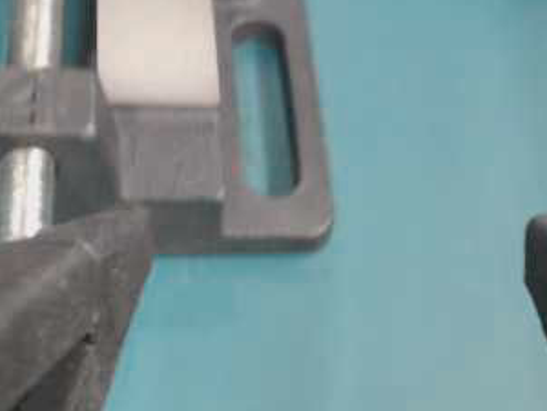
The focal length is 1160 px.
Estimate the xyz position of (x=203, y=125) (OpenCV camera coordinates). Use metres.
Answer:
(-0.018, -0.021, 0.304)

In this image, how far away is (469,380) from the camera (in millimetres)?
303

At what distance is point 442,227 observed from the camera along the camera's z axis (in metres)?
0.33

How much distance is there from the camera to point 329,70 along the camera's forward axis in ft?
1.18

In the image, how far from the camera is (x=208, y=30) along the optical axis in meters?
0.32

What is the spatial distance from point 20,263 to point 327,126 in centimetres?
22.0

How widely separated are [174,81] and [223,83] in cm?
2.8

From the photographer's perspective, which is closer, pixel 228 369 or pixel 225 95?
pixel 228 369

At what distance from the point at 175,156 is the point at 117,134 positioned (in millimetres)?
16

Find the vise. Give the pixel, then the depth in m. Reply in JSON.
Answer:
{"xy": [41, 19], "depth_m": 0.293}

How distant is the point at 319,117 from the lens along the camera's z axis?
338 millimetres

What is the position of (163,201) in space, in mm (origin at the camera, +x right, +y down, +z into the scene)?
(-27, -1, 291)

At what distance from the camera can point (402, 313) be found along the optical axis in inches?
12.26

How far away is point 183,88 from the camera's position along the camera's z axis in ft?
1.01

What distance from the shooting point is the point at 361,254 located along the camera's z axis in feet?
1.05

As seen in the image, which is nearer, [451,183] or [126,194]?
[126,194]

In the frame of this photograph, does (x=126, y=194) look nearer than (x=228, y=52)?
Yes

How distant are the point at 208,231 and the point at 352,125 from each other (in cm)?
6.7
